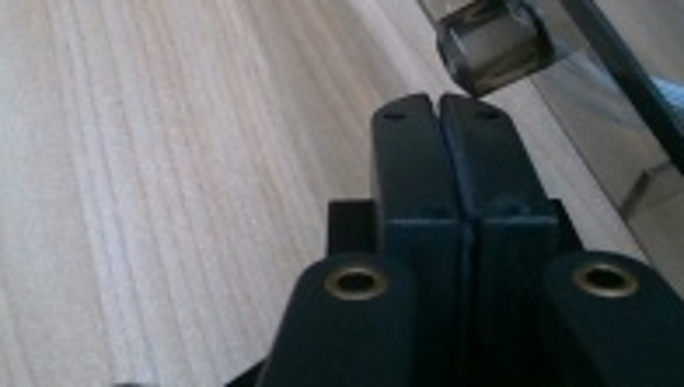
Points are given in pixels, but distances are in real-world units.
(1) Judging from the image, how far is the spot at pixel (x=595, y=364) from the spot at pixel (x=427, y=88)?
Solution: 3.1 inches
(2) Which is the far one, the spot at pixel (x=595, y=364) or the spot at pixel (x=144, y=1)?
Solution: the spot at pixel (x=144, y=1)
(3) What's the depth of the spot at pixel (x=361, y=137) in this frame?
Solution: 5.2 inches
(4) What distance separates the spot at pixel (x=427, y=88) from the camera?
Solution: 5.2 inches
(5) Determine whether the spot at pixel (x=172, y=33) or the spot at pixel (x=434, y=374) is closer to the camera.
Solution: the spot at pixel (x=434, y=374)
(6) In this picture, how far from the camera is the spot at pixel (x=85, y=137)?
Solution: 5.4 inches
